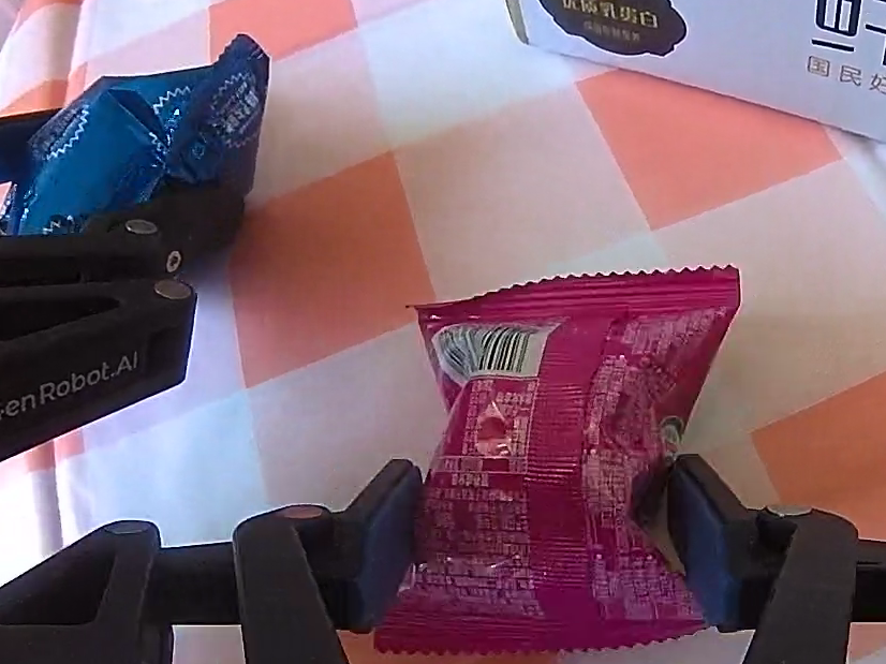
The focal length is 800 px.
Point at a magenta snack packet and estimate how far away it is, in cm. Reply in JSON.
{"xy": [567, 382], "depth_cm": 12.6}
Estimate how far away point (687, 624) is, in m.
0.12
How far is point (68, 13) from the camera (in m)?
0.30
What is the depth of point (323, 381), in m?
0.19
